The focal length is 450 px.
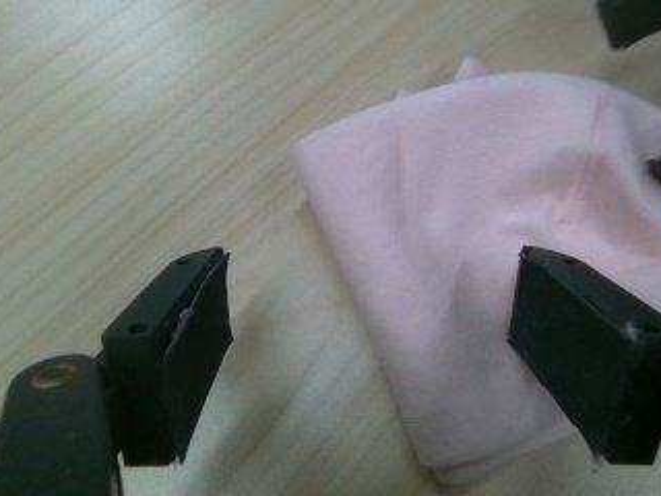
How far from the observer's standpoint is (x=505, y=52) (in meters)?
0.149

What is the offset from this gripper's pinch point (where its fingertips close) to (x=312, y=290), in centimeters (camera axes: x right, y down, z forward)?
(-1.4, 0.4, 0.8)

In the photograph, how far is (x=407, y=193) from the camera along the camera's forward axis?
107 millimetres

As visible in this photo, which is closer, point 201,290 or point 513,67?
point 201,290

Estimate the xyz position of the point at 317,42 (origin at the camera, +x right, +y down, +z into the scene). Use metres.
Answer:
(-0.005, -0.071, 0.155)

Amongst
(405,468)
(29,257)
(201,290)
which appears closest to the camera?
(201,290)

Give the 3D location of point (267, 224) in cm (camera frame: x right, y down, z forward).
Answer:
(-1.8, -0.7, 13.0)

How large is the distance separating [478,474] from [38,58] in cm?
19.1

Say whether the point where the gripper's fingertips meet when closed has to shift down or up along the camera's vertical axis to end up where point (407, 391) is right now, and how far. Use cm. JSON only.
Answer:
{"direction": "down", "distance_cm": 2.5}

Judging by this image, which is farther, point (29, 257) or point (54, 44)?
point (54, 44)

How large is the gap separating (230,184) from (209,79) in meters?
0.042

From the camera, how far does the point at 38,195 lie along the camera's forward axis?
0.451 ft

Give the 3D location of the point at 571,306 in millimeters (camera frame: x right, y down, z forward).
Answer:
(38, 9, 71)

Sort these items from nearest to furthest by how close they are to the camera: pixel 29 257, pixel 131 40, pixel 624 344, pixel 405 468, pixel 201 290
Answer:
pixel 624 344 → pixel 201 290 → pixel 405 468 → pixel 29 257 → pixel 131 40

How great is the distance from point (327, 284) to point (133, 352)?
63mm

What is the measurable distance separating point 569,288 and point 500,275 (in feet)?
0.075

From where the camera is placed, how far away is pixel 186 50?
0.156 meters

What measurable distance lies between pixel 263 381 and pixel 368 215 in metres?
0.050

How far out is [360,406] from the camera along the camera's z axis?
11.1 centimetres

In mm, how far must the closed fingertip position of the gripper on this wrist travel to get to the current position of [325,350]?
22

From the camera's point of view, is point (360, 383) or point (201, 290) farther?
point (360, 383)

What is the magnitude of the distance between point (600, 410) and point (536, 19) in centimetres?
14.0

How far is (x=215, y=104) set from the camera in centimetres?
14.7

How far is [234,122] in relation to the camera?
0.144m

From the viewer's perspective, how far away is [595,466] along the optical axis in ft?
0.326

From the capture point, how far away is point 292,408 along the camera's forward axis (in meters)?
0.111

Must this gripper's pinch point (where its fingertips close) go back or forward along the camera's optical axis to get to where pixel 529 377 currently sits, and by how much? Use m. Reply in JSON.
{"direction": "back", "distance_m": 0.024}
